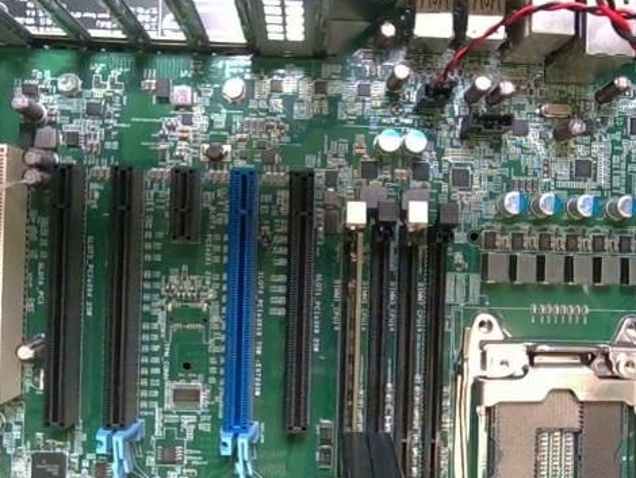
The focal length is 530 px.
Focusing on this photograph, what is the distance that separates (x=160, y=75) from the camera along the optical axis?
0.20m

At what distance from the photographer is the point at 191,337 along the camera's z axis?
7.56 inches

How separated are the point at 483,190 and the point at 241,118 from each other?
93mm

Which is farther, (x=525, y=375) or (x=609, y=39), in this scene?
(x=525, y=375)

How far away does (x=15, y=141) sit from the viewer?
0.19m

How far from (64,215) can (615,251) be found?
0.20m

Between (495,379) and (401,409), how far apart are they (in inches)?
1.42

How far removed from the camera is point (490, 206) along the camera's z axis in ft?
0.65

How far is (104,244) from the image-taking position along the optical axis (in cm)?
19.2

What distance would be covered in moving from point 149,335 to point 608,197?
0.18 metres

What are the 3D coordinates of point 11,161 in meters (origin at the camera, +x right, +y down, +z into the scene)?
(-0.103, -0.026, 0.179)

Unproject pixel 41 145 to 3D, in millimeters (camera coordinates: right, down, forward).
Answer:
(-98, -33, 190)

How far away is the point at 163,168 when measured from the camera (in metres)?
0.19

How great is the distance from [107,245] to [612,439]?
0.648ft

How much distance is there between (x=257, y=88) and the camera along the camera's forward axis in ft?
0.64

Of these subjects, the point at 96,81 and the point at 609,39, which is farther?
the point at 96,81

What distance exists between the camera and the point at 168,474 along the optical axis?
190 millimetres

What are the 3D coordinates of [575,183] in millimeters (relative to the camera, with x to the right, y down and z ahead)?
(97, -21, 198)

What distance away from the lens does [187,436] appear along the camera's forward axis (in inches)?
7.51

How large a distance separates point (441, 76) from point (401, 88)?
0.079 ft

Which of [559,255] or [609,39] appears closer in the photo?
[609,39]
